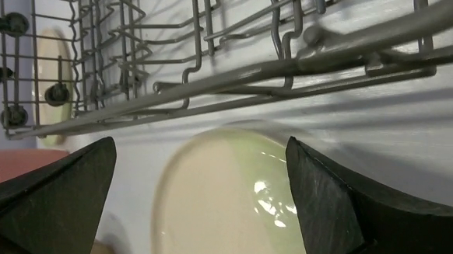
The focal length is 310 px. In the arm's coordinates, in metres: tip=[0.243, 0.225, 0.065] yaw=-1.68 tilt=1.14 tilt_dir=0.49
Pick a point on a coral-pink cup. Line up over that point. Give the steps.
Coral-pink cup: at (7, 164)
Going straight down, the gripper lands at: (263, 139)
Offset right in the image ~ -0.386 m
Offset up in the image ~ -0.065 m
Image right, in the arm's axes = (cos(yaw), sin(yaw)) = (cos(-1.68), sin(-1.68)) = (-0.109, -0.994)
Image up, in the arm's axes = (-sin(yaw), cos(yaw)) = (0.994, -0.109)
Move = offset right * image right + offset up * image up = -0.386 * (-0.109, -0.994) + (-0.065) * (0.994, -0.109) = (-0.023, 0.391) m
Target = tip + move = (0.243, 0.225) + (-0.023, 0.391) = (0.220, 0.616) m
Distance to move = sqrt((-0.023)**2 + 0.391**2) = 0.392 m
Lined up before the move (within 0.02 m)? 0.392 >= 0.02, so no
